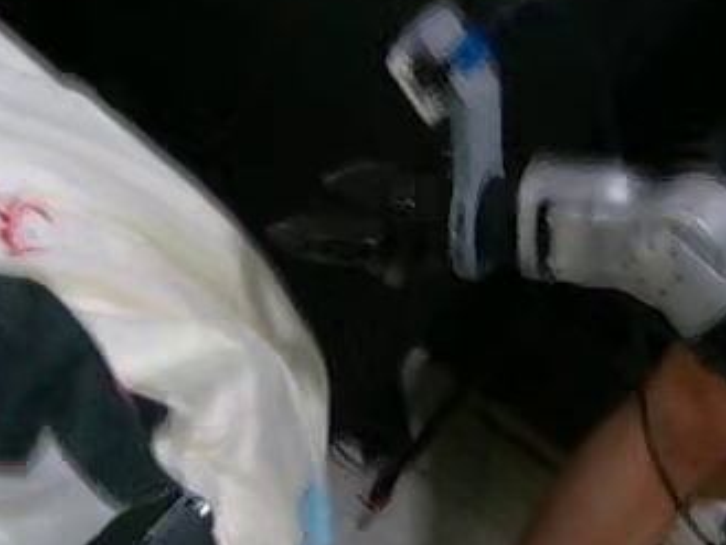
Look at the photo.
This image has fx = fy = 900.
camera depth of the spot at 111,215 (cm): 43.4
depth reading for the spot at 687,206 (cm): 40.6
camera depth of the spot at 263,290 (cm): 50.8
